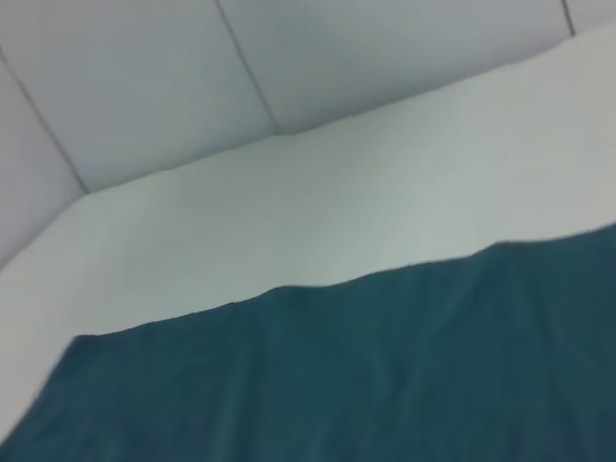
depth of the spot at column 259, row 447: 18.6 inches.
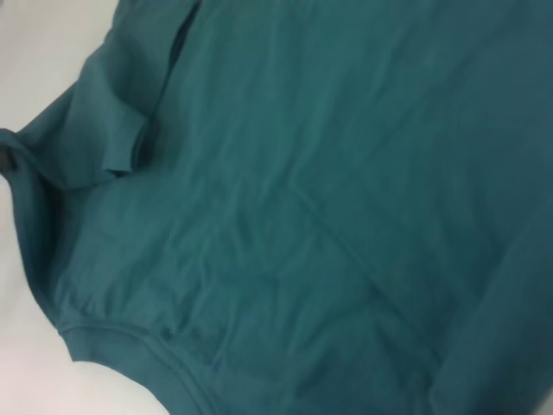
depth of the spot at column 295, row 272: 10.8 inches.
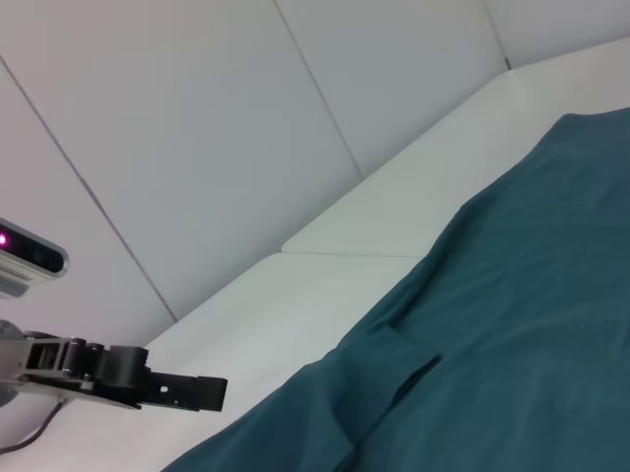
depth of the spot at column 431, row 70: 43.8 inches.
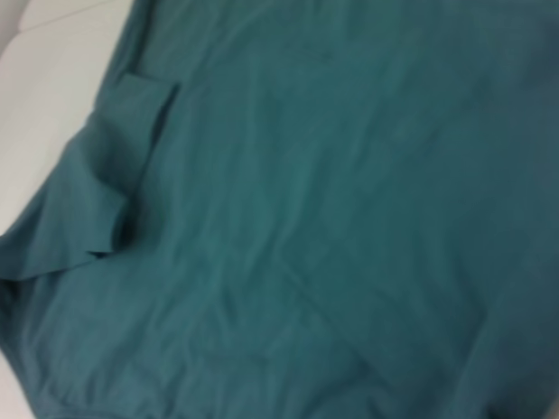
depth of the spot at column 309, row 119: 13.3 inches.
